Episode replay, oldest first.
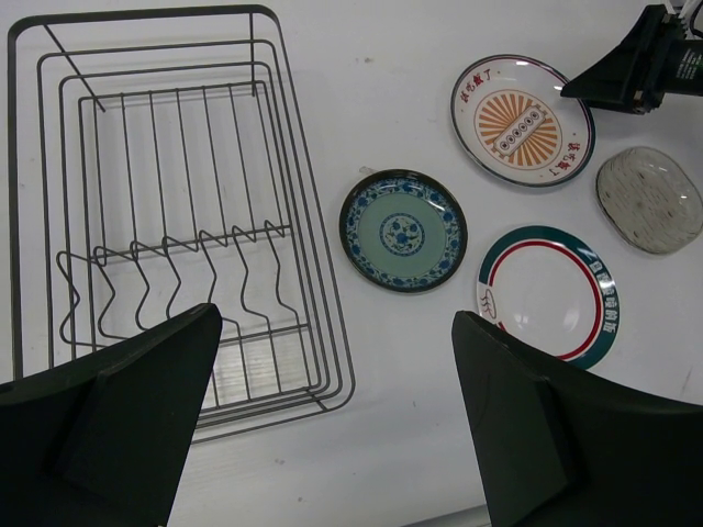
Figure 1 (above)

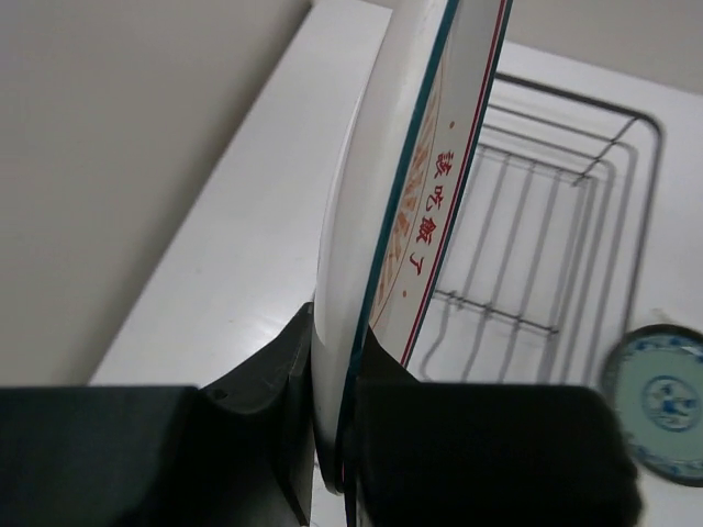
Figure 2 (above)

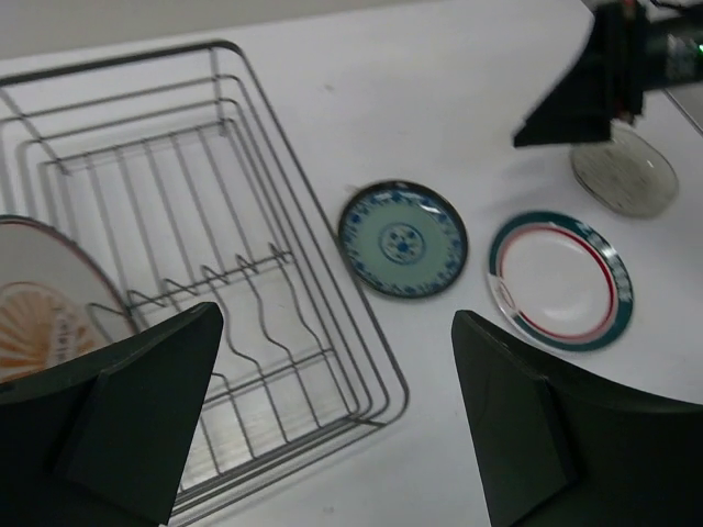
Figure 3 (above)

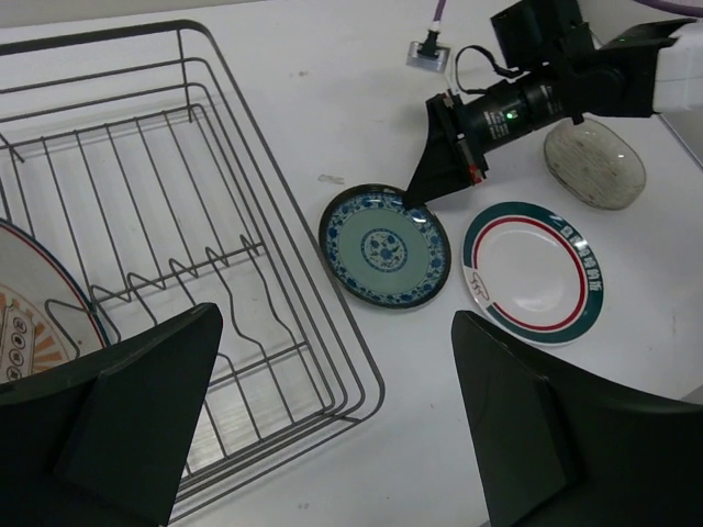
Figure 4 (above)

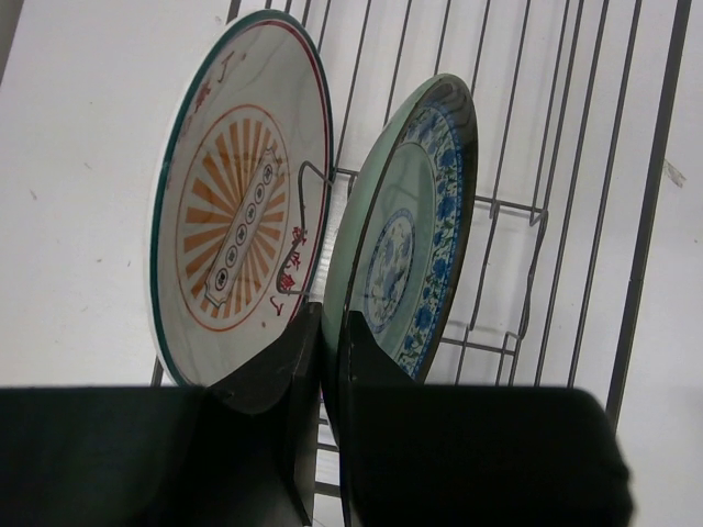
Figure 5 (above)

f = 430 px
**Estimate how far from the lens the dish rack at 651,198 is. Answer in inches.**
13.8 in

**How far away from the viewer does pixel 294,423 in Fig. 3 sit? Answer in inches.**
15.7 in

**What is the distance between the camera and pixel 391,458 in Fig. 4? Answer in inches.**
15.6 in

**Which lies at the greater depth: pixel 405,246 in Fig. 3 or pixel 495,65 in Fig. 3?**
pixel 495,65 in Fig. 3

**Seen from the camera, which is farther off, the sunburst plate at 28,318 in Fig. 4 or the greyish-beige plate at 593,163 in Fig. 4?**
the greyish-beige plate

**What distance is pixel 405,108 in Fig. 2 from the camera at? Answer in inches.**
3.2 in

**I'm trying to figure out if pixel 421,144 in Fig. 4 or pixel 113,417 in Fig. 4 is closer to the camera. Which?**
pixel 113,417 in Fig. 4

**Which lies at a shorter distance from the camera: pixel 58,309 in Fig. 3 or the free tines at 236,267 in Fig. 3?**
pixel 58,309 in Fig. 3

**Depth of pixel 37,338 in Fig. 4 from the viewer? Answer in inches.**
12.4 in

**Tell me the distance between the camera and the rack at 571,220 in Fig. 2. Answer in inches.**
19.7 in

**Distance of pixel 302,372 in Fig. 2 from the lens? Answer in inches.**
3.5 in

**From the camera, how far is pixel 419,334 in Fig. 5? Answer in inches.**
9.0 in

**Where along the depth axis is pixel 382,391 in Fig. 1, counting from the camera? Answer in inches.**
18.0 in

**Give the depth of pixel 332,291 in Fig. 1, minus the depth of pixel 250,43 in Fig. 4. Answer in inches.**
-3.6 in

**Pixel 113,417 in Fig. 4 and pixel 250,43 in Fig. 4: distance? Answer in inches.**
23.4 in

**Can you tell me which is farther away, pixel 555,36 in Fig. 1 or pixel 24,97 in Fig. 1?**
pixel 555,36 in Fig. 1

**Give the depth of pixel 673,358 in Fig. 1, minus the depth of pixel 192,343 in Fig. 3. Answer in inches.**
15.2 in

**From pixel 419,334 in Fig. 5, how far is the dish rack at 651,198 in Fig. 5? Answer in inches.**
10.2 in

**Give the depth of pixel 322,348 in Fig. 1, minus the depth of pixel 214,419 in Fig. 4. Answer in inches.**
3.2 in

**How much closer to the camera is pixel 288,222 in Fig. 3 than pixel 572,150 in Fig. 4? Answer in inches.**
4.5 in

